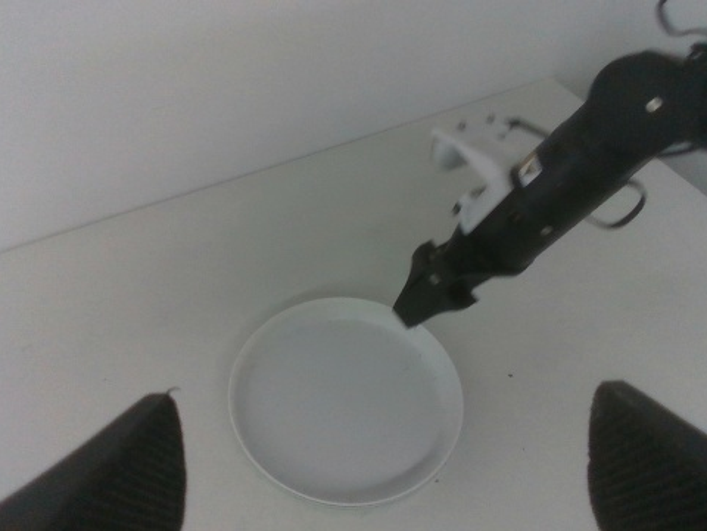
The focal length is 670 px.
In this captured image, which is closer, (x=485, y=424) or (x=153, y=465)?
(x=153, y=465)

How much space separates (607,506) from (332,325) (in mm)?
495

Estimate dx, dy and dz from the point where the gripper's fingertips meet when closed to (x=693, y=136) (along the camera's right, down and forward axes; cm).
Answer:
(17.2, -9.7, 23.0)

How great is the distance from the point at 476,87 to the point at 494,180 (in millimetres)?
431

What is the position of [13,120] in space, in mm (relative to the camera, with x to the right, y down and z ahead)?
(-278, -119, 557)

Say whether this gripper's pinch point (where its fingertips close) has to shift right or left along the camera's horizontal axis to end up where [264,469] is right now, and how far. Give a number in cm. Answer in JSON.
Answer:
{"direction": "left", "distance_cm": 7.4}

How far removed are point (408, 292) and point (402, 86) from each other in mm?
364

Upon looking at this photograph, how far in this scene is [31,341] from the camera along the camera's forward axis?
57.5 cm

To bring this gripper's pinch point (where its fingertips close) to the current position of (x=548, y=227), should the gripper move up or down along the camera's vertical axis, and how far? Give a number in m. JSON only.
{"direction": "up", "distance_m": 0.053}

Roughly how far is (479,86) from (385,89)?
0.152 metres

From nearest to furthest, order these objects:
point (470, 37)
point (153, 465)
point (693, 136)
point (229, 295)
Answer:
point (153, 465), point (693, 136), point (229, 295), point (470, 37)

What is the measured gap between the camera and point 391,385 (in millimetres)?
564

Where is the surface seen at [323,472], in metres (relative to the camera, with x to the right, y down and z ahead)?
(-0.023, 0.158, 0.510)

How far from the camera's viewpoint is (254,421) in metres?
0.534

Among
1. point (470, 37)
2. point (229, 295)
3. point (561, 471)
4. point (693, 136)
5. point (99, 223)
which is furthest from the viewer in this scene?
point (470, 37)

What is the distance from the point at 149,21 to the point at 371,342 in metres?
0.330

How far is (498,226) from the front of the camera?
0.443 meters

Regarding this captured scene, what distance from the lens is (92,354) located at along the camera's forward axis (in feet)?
1.869

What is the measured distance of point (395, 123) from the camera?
31.59 inches

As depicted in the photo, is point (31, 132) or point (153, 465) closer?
point (153, 465)

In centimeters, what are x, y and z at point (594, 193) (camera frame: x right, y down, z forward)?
(14.5, -4.3, 39.9)

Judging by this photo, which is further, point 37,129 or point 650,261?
point 650,261

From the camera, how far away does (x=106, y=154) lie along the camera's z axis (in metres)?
0.624

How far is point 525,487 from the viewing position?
51.6 centimetres

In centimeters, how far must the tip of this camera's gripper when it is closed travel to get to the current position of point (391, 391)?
44.8

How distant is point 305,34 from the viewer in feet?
2.132

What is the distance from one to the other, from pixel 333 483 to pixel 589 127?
12.32 inches
